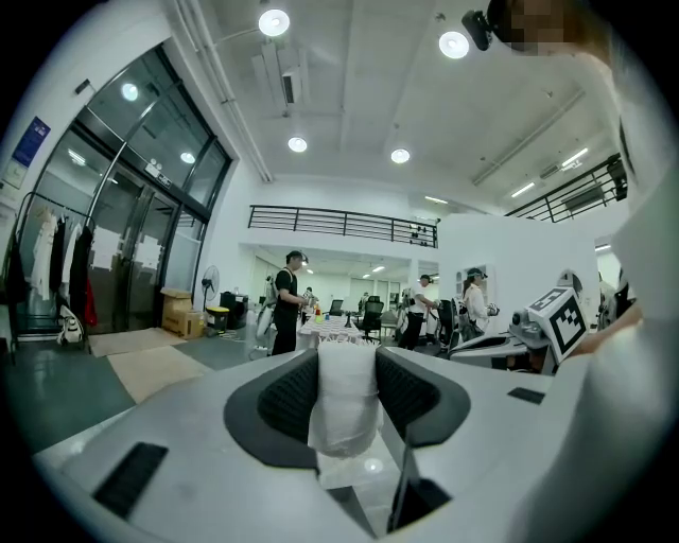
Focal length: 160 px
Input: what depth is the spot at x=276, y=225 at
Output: 4.59 m
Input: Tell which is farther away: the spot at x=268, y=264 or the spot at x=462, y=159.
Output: the spot at x=268, y=264
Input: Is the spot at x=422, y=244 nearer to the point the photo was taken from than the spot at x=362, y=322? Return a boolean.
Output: false
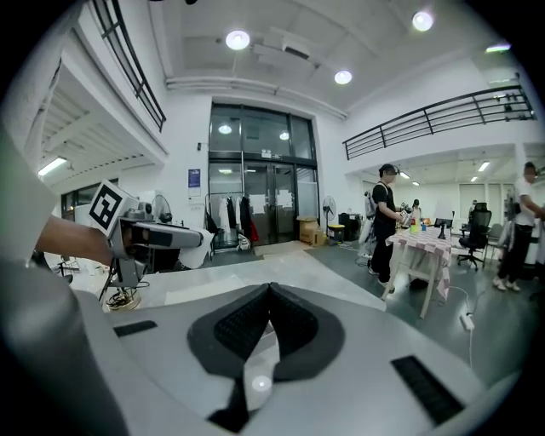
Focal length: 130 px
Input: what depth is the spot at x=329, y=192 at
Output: 4.04 m
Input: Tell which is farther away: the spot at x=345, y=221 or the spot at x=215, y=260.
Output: the spot at x=345, y=221
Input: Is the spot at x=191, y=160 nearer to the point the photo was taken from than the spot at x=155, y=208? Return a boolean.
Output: false
